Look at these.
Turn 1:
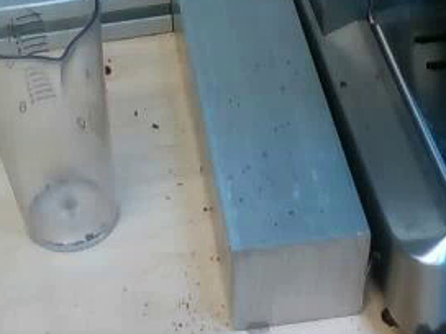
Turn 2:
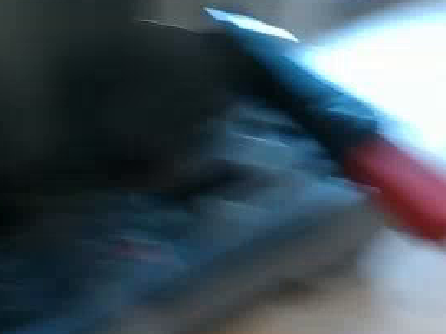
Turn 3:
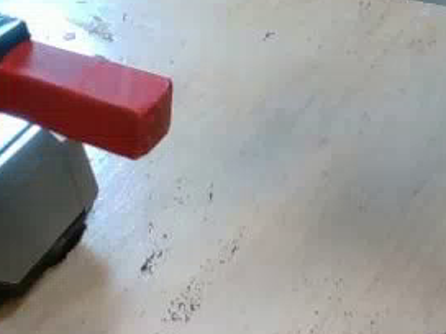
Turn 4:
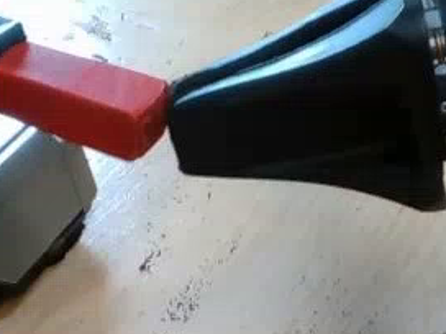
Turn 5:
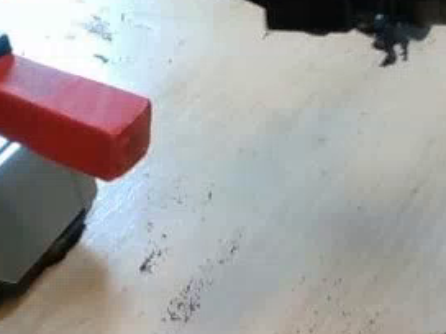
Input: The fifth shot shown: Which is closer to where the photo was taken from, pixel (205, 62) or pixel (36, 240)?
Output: pixel (36, 240)
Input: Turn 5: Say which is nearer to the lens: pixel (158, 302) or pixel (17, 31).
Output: pixel (158, 302)
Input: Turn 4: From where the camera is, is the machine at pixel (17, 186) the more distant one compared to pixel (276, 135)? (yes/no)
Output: yes
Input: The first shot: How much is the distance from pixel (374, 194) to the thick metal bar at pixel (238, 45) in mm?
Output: 97
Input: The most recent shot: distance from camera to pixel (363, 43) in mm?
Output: 611
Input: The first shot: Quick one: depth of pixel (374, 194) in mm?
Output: 365
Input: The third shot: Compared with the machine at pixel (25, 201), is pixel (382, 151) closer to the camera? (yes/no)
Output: no
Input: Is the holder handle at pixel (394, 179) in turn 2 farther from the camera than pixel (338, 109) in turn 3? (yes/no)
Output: no
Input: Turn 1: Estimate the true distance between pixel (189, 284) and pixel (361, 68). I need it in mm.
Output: 112
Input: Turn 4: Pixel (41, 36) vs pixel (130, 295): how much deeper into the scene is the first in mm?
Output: 189
